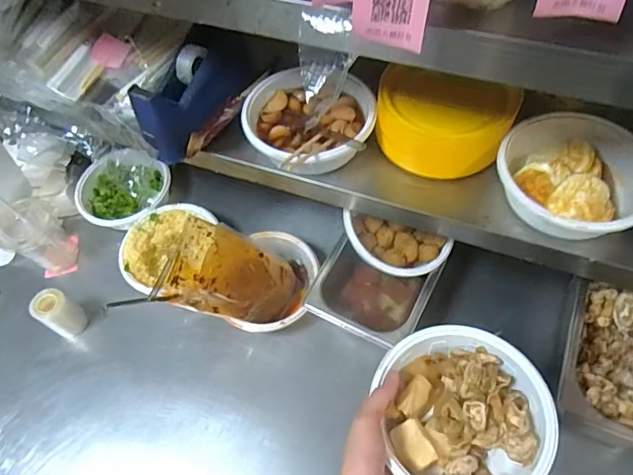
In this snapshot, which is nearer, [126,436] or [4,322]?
[126,436]

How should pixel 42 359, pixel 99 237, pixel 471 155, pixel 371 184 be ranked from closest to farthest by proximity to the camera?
pixel 471 155 < pixel 371 184 < pixel 42 359 < pixel 99 237

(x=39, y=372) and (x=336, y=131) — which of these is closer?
(x=336, y=131)

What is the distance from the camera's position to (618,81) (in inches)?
25.58

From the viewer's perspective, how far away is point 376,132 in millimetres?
624

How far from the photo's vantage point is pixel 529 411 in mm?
474

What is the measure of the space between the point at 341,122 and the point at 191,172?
406mm

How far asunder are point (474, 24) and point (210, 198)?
0.64m

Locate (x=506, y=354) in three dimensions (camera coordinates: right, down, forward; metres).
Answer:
(0.193, 0.118, 0.486)

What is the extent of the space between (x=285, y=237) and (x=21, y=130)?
452mm

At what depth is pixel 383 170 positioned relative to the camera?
66.6 centimetres

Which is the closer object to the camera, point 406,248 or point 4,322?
point 406,248

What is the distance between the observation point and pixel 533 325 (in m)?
0.75

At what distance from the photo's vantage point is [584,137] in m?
0.58

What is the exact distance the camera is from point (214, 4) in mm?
467

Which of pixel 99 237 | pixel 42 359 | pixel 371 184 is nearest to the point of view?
pixel 371 184

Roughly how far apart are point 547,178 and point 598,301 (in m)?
0.20

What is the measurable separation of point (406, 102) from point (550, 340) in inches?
17.21

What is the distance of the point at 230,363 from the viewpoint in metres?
0.75

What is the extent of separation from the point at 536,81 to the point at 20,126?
79.1 centimetres

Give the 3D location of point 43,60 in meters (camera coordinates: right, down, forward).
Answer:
(-0.414, -0.270, 0.737)

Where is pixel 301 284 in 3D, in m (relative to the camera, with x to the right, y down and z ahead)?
(-0.023, 0.076, 0.790)

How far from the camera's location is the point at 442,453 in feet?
1.55
